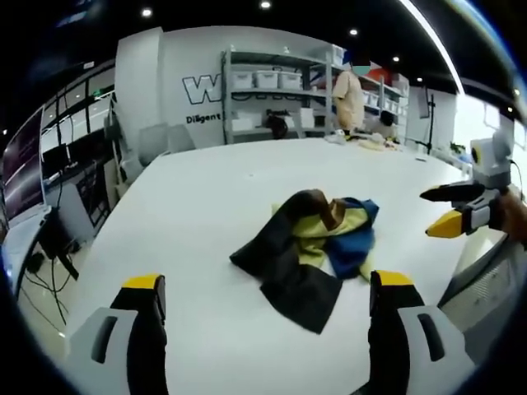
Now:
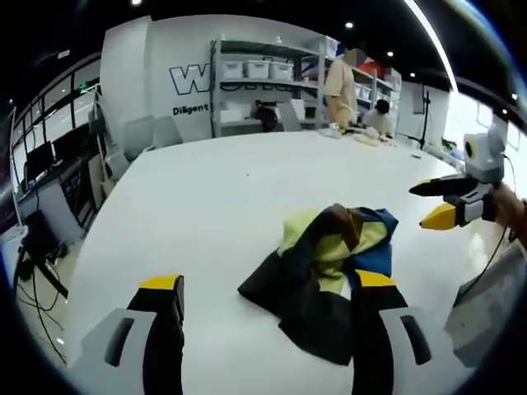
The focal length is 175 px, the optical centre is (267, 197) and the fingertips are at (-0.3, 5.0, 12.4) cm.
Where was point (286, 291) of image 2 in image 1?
[266, 259]
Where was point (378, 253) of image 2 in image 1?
[359, 235]
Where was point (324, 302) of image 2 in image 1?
[301, 272]
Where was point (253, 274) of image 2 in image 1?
[245, 245]
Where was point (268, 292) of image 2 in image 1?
[253, 260]
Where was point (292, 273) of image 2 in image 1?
[270, 243]
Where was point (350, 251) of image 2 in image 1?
[328, 230]
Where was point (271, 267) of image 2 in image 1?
[256, 239]
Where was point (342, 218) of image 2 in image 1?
[318, 200]
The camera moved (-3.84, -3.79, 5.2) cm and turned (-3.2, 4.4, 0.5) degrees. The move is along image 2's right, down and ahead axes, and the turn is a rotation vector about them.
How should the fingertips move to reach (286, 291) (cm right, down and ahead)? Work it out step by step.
In image 1: (266, 259)
Lens distortion: too large to triangulate
Depth by eye ≈ 17.5 cm
Right of the camera ≈ 2.2 cm
Down from the camera ≈ 10.6 cm
From the fingertips = (right, down, depth) − fingertips = (2.2, 10.6, 17.5) − (-0.3, 5.0, 12.4) = (2.5, 5.6, 5.1) cm
Between the fingers? no
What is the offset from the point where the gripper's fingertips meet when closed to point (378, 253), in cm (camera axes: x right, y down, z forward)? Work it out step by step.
In image 1: (359, 235)
Lens distortion: too large to triangulate
Depth by eye ≈ 22.3 cm
Right of the camera ≈ 17.3 cm
Down from the camera ≈ 8.7 cm
From the fingertips = (right, down, depth) − fingertips = (17.3, 8.7, 22.3) − (-0.3, 5.0, 12.4) = (17.6, 3.7, 9.9) cm
Between the fingers? no
